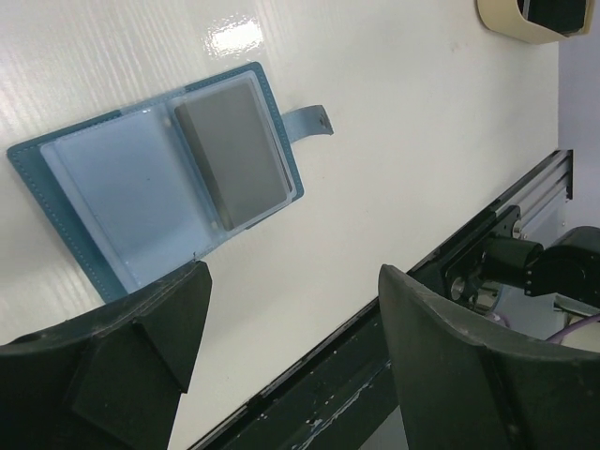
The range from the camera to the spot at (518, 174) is 530 millimetres.
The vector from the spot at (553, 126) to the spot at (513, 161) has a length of 142 millimetres.
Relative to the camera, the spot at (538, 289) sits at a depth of 417 millimetres.
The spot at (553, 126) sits 579 millimetres from the camera.
